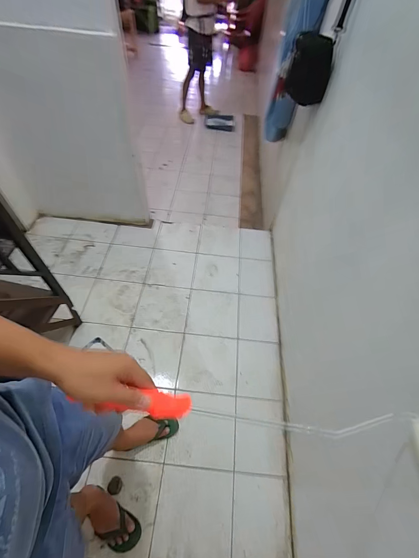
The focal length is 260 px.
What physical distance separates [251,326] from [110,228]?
3.800 ft

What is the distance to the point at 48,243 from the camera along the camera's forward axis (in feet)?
5.584

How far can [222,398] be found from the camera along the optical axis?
1.232 metres

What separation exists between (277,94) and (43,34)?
1174 millimetres

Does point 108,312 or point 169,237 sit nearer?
point 108,312

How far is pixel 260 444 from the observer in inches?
43.20

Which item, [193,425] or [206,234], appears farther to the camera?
[206,234]

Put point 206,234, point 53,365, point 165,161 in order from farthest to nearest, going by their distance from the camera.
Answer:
point 165,161 → point 206,234 → point 53,365

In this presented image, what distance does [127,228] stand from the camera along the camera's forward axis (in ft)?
5.916

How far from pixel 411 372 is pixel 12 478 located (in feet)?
4.268

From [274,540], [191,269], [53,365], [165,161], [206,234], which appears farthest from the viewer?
[165,161]

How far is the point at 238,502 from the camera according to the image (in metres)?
1.006

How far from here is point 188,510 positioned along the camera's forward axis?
0.995m

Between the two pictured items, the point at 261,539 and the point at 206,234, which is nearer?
the point at 261,539

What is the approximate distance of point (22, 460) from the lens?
0.318m

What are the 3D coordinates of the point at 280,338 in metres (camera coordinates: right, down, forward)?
(0.390, 0.329, 1.430)

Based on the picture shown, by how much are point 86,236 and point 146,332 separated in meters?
0.825

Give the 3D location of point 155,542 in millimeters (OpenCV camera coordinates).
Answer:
(-192, 946, 934)

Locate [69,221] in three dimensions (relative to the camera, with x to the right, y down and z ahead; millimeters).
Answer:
(-966, -397, 1798)

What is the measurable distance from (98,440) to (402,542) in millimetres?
731

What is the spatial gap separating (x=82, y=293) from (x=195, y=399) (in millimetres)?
866

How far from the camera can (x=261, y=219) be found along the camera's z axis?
2238mm

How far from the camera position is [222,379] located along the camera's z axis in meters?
1.296
